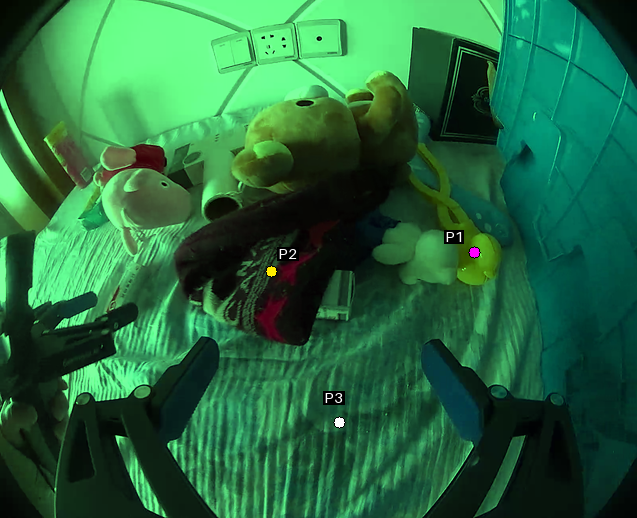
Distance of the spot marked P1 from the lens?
About 6.7 in
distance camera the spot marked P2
About 6.4 in
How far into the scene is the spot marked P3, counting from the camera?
About 6.1 in
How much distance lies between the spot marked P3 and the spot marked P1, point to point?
About 6.7 in
